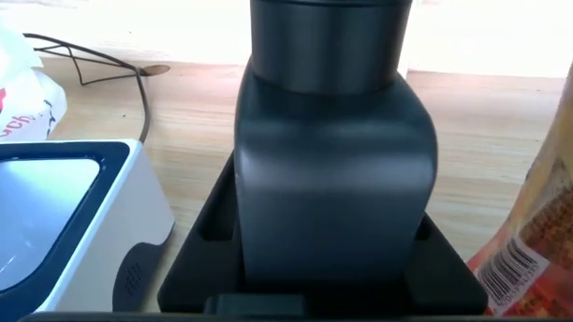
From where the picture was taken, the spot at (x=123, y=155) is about 15.3 cm away.
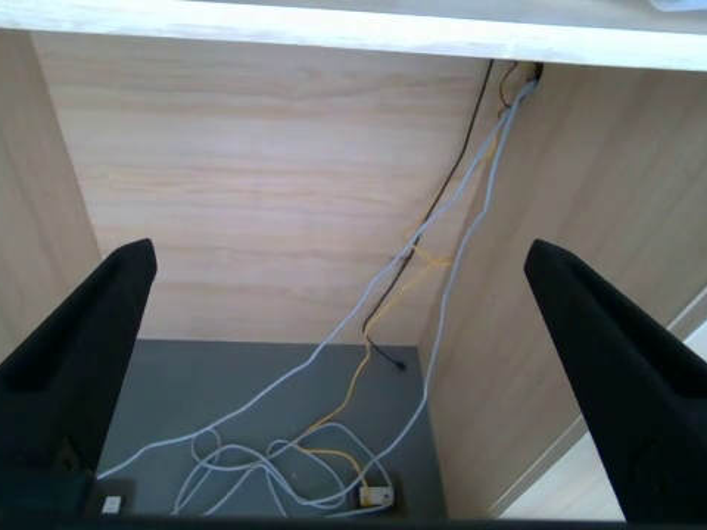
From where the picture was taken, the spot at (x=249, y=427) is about 113.3 cm away.
